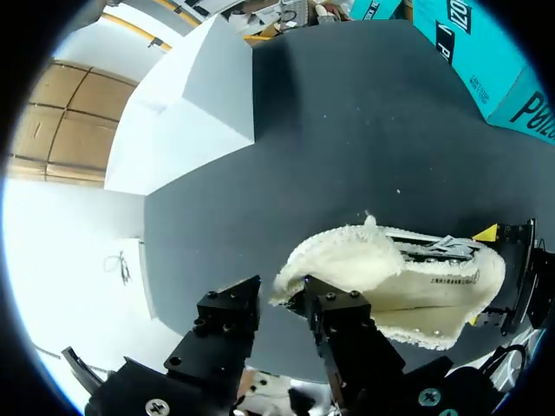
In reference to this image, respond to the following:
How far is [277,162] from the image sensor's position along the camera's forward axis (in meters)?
0.247

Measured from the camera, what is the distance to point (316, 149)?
0.225 m

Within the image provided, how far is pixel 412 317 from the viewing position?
130mm

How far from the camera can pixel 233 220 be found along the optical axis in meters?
0.271

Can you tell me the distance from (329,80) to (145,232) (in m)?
0.559

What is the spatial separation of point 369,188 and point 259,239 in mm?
158

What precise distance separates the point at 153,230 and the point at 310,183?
1.321 feet

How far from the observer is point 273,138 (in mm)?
253

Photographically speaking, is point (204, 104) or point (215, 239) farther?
point (215, 239)

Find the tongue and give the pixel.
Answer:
[347,260]

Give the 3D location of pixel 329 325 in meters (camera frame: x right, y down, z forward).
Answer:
(0.020, 0.049, 0.067)

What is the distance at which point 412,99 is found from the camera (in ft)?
0.554

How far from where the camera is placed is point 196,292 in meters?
0.302

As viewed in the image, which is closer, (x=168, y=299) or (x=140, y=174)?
(x=140, y=174)

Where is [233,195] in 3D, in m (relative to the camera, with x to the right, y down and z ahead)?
(-0.075, -0.027, 0.274)

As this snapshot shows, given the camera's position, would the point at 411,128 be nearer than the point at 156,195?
Yes

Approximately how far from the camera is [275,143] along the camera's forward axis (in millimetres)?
251

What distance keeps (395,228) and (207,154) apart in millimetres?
285
